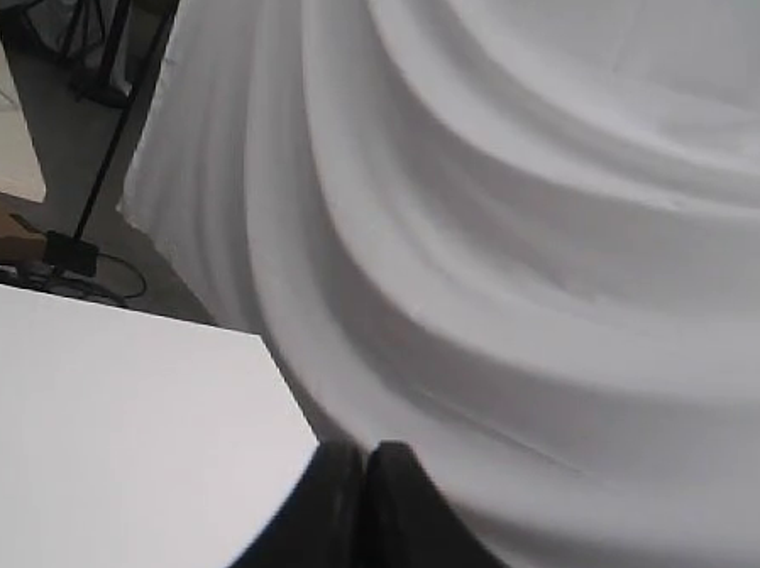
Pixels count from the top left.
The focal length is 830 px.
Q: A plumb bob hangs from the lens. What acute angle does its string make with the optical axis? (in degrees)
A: 73
